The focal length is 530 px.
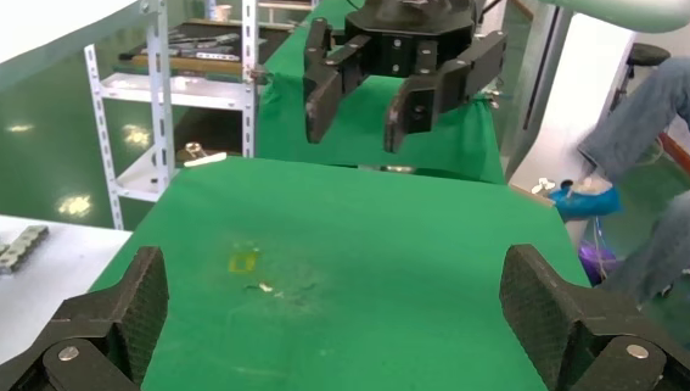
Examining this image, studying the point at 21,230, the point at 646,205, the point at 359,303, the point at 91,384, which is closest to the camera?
the point at 91,384

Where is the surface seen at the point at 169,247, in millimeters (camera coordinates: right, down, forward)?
(-233, 69, 679)

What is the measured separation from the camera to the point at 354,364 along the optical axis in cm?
53.9

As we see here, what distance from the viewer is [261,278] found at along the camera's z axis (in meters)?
0.645

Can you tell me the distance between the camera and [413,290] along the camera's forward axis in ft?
2.149

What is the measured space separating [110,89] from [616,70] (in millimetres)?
1772

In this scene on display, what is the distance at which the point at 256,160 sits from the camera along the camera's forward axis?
926 millimetres

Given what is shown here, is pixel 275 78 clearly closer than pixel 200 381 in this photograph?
No

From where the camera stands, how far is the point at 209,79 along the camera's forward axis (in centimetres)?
173.7

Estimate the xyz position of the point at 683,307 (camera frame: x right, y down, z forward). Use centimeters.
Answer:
(132.7, 44.7, 218.6)

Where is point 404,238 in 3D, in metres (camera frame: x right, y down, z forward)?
(0.081, 0.061, 0.753)

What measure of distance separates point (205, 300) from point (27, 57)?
30.9cm

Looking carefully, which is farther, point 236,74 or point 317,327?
point 236,74

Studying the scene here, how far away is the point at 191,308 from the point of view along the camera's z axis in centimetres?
58.3

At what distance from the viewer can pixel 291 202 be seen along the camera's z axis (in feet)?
2.650

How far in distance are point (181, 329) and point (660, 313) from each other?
7.002ft

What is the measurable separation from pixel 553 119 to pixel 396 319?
1.782 m

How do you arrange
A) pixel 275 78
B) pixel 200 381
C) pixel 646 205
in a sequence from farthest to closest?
1. pixel 646 205
2. pixel 275 78
3. pixel 200 381

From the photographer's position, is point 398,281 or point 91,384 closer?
point 91,384

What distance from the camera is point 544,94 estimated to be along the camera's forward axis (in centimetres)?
215.7

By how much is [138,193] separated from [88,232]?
913 millimetres

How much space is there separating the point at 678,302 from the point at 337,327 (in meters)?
2.110

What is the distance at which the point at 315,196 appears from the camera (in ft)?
2.735
